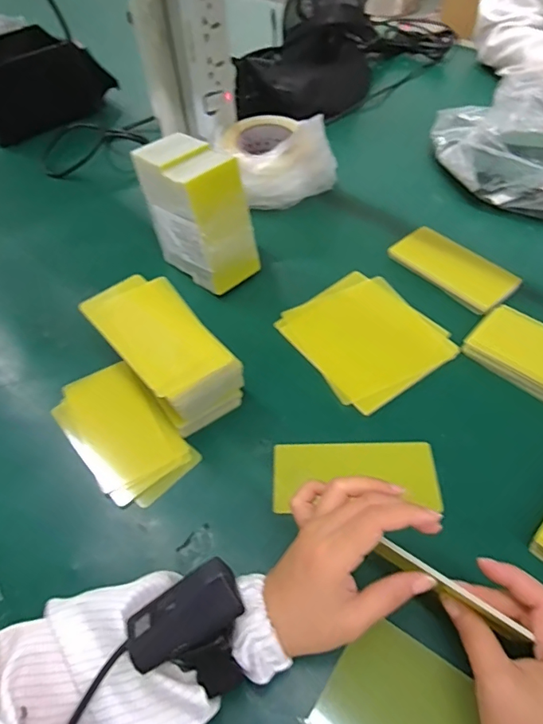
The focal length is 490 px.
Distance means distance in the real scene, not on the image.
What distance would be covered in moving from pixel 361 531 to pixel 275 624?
8.0cm

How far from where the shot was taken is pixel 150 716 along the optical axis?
0.944 feet

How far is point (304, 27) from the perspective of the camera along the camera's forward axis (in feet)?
2.68

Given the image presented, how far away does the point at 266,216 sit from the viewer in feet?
2.21

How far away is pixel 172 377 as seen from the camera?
0.42m

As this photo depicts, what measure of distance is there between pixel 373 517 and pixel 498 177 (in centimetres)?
54.0

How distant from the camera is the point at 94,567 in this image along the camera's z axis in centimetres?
39.7

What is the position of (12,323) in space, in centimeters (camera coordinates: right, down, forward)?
(-30.9, -4.6, 58.3)

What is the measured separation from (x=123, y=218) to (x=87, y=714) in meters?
0.58

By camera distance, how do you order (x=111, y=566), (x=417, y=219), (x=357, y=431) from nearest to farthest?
(x=111, y=566) < (x=357, y=431) < (x=417, y=219)

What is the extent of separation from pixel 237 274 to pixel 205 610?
38.4cm

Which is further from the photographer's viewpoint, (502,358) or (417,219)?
(417,219)

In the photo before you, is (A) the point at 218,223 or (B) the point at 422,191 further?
(B) the point at 422,191

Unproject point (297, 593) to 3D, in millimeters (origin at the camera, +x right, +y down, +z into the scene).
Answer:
(16, 141, 299)

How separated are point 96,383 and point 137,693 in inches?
11.58

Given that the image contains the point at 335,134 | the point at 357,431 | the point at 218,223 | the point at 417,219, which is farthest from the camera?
the point at 335,134

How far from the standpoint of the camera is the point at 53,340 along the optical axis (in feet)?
1.85

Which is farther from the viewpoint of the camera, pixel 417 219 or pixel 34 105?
pixel 34 105

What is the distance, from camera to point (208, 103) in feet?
2.31

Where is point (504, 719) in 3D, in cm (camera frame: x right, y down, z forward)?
(13.5, 20.7, 28.2)

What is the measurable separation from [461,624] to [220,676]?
6.31 inches

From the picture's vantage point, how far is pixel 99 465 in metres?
0.45

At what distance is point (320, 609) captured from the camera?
0.29 metres
